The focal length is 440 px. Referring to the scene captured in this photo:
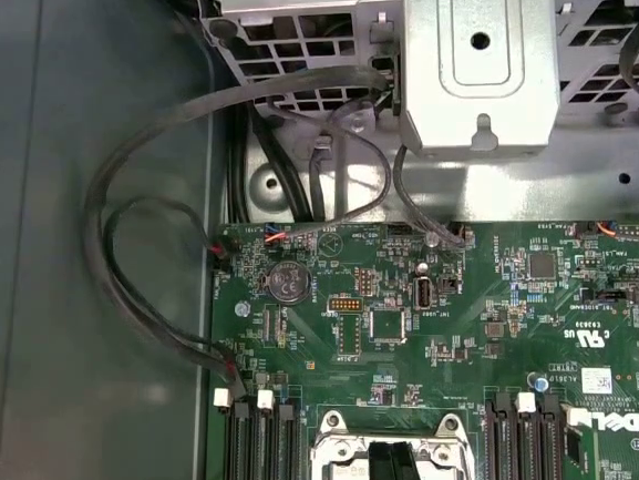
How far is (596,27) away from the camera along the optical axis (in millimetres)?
159

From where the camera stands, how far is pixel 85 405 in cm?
13.1

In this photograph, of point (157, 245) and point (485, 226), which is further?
point (485, 226)

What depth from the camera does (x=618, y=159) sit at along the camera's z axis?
0.222m

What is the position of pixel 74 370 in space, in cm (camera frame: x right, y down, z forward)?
(-7.1, 3.8, 12.7)

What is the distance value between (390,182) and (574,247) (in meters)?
0.095

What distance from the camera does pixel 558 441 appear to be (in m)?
0.187

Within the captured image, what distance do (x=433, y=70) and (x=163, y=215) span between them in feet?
0.387

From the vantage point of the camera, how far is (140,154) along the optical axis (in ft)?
0.539

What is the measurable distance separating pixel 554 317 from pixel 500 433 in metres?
0.060

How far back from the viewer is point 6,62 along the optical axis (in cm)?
10.7

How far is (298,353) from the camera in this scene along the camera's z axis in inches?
8.45

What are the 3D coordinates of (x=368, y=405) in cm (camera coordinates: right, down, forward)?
(2.3, 7.9, 20.7)

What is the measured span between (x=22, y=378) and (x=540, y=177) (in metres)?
0.233

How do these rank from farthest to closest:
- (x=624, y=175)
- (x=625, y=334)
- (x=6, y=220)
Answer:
(x=624, y=175) → (x=625, y=334) → (x=6, y=220)

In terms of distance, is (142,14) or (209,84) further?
(209,84)

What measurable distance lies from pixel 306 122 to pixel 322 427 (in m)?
0.160

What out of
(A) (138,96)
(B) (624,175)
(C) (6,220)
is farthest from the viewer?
(B) (624,175)

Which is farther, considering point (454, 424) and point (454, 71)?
point (454, 424)

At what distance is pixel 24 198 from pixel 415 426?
179mm

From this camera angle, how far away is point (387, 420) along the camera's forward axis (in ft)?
0.671

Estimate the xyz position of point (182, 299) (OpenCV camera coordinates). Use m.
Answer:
(-0.062, 0.027, 0.198)

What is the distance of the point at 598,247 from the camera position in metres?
0.204
